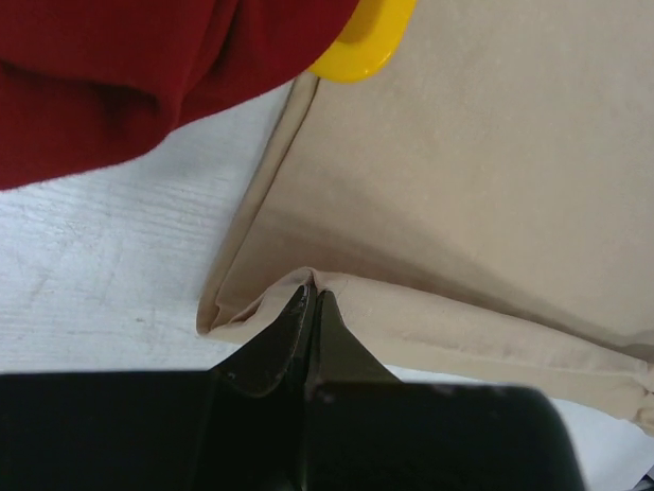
Q1. What is the distance between the surface at column 148, row 226 and the surface at column 507, row 358, measured point to point?
[A] 0.133 m [B] 0.452 m [C] 0.201 m [D] 0.301 m
A1. D

Q2. Give me the range from the camera to the surface at column 315, row 250.
[A] 0.362 m [B] 0.237 m
A2. B

Q3. Can you tell how far the surface at column 651, row 331 is from the camera?
[A] 0.267 m [B] 0.710 m [C] 0.163 m [D] 0.435 m
A3. D

Q4. What is the depth separation between the surface at column 31, row 154 and the surface at column 148, row 226, the farther of the two?
[A] 0.056 m [B] 0.113 m
A4. B

Q5. Let me know the depth of the surface at column 513, row 195.
[A] 0.098 m [B] 0.164 m [C] 0.274 m
A5. C

Q6. Estimate how far from the lens the surface at column 507, row 358 is.
[A] 0.676 m [B] 0.350 m [C] 0.181 m
A6. B

Q7. what is distance between the surface at column 315, row 250 and the surface at column 651, row 331
[A] 0.413 m [B] 2.520 m [C] 1.379 m [D] 0.754 m
A7. A

